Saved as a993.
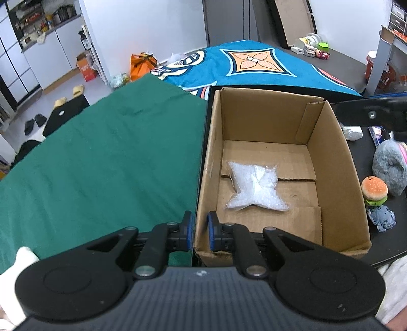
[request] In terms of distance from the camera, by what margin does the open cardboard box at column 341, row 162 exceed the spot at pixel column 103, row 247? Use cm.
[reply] The open cardboard box at column 341, row 162 is 9.3 centimetres farther back.
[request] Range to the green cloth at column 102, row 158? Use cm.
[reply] The camera is 32.9 centimetres from the green cloth at column 102, row 158.
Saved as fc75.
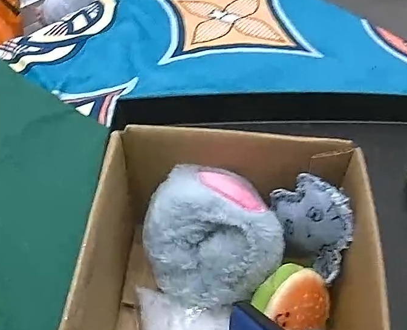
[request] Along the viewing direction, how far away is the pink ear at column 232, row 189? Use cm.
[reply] It's roughly 26.4 centimetres from the lens.
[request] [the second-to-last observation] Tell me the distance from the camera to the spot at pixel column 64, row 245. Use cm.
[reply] Close to 23.8 centimetres.
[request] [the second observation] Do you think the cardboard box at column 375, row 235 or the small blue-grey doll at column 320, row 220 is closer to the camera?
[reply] The cardboard box is in front.
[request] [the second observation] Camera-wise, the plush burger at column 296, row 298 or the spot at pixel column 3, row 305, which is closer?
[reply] The plush burger at column 296, row 298, by the look of it.
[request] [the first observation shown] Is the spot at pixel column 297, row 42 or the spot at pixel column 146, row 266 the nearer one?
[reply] The closer one is the spot at pixel column 146, row 266.
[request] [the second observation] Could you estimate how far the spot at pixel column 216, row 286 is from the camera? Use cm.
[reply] Estimated at 25.5 centimetres.
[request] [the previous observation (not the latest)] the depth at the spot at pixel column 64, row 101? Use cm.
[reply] That's 136.1 centimetres.
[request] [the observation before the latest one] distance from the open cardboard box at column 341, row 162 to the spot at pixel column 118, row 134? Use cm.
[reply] It's about 38.3 centimetres.
